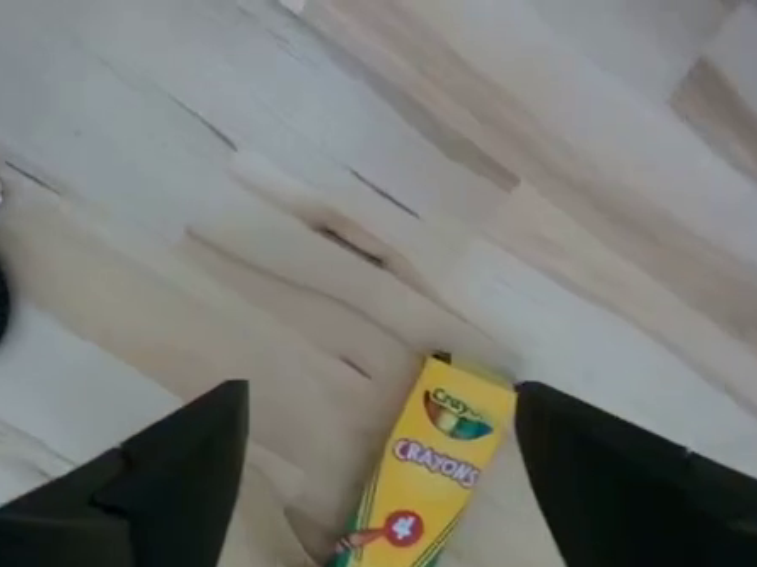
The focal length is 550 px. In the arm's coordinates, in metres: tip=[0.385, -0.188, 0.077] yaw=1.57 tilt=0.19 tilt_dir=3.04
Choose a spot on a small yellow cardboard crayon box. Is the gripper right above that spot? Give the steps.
Small yellow cardboard crayon box: at (454, 425)
Going straight down, the gripper lands at: (358, 320)
Gap right in the image ≈ 0.033 m
Gap up in the image ≈ -0.035 m
Image right, in the arm's axes = (cos(yaw), sin(yaw)) = (cos(1.57), sin(1.57)) = (0.001, 1.000)
Image up, in the arm's axes = (-sin(yaw), cos(yaw)) = (-1.000, 0.001)
Move = gap right × image right + gap up × image up = 0.033 × (0.001, 1.000) + (-0.035) × (-1.000, 0.001) = (0.035, 0.033) m
New position = tip + move = (0.385, -0.188) + (0.035, 0.033) = (0.420, -0.155) m
Distance to move = √(0.035² + 0.033²) = 0.048 m
Lined up (within 0.02 m)? 0.048 ≥ 0.02, so no
